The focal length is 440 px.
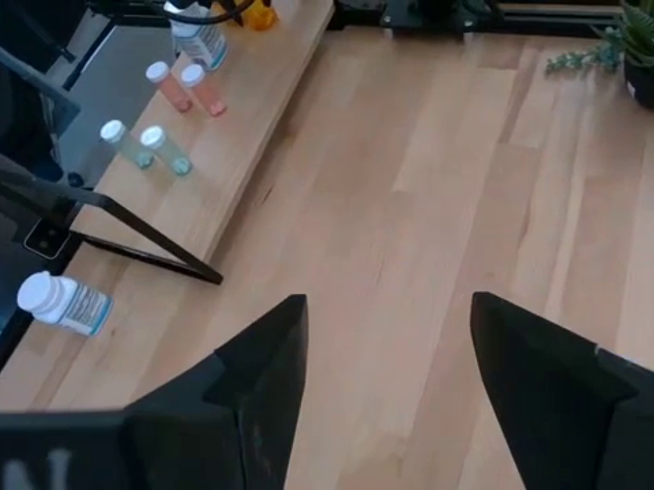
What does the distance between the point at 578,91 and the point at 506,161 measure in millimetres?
118

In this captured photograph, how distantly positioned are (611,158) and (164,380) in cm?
50.9

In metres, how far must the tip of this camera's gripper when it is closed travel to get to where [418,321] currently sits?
0.316

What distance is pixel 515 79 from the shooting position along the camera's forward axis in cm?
49.6

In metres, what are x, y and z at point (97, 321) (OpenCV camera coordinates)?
(-0.259, 0.087, 0.510)

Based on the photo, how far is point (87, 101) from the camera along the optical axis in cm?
213.8

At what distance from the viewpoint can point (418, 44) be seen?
1.855 ft

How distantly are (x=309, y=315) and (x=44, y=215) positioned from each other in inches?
13.68

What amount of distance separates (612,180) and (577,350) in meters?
0.422

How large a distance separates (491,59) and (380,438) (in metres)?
0.446

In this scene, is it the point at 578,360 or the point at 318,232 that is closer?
the point at 578,360

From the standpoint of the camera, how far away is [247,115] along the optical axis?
0.534m

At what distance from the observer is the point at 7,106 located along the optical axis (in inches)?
43.43

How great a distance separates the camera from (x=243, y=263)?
0.499 meters

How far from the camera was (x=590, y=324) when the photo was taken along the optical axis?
365mm

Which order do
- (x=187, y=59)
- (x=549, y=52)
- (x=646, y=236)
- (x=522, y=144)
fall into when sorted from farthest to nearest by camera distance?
(x=187, y=59), (x=549, y=52), (x=522, y=144), (x=646, y=236)

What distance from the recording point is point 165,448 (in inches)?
1.62

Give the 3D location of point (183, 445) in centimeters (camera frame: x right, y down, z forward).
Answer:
(-1.4, 2.0, 4.5)

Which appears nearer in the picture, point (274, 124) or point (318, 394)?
point (318, 394)

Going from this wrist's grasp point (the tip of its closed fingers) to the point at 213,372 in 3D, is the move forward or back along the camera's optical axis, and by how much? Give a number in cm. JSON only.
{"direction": "back", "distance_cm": 4.1}

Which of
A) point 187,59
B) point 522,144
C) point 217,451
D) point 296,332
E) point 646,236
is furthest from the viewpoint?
point 187,59

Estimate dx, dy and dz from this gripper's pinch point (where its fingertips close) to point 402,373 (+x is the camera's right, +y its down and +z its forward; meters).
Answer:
(0.052, 0.099, 0.287)

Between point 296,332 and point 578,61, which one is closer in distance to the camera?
point 296,332

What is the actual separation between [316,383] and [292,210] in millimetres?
197

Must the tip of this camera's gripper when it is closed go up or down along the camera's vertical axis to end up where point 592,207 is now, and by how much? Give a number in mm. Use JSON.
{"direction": "up", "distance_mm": 53}

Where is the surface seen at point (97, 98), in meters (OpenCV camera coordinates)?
(-1.087, -0.696, 2.126)

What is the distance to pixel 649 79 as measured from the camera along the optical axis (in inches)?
15.29
